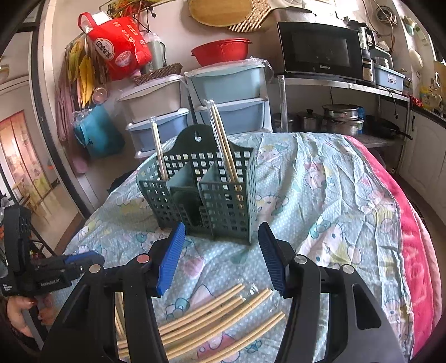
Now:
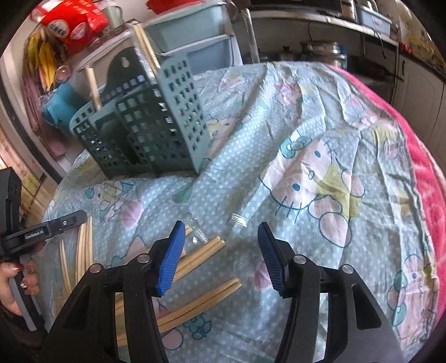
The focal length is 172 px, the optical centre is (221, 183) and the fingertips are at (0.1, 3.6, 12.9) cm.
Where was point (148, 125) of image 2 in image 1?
[222, 205]
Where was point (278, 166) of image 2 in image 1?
[307, 244]
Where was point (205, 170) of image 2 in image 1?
[256, 241]
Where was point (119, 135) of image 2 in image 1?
[188, 202]
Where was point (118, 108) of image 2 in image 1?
[200, 187]
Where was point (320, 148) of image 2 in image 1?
[335, 231]
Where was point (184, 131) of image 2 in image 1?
[249, 215]
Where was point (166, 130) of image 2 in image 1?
[236, 212]
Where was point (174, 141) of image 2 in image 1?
[240, 220]
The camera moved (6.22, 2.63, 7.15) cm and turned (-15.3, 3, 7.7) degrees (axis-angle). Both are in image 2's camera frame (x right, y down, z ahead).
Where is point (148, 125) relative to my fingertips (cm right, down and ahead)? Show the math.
In image 1: (222, 205)
Lens distortion: too large to triangulate
Depth by eye ~ 15.0 cm
Right of the camera ~ -7.1 cm
Down from the camera ~ -5.6 cm
From the fingertips = (right, down, depth) - fingertips = (-7.1, -5.6, 15.0) - (0.1, 3.6, 12.9) = (-7.2, -9.2, 2.1) cm
Would closing now pinch that exact spot? no
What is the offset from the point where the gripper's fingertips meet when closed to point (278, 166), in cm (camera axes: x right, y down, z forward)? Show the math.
In image 1: (307, 244)
Lens distortion: too large to triangulate
Depth by eye ~ 15.5 cm
Right of the camera ~ 5.3 cm
Down from the camera ~ -1.6 cm
From the fingertips = (right, down, depth) - fingertips = (5.3, -1.6, 15.5) - (0.1, 3.6, 12.9) = (5.2, -5.2, 2.6) cm
Would closing now pinch that exact spot? no
